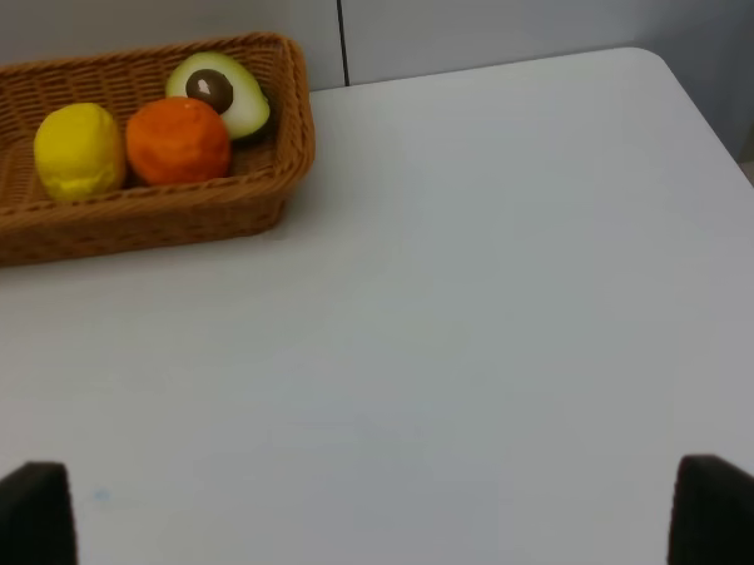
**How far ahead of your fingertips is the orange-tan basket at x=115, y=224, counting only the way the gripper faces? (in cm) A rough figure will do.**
39 centimetres

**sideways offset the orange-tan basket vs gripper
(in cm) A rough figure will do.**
Left by 16 centimetres

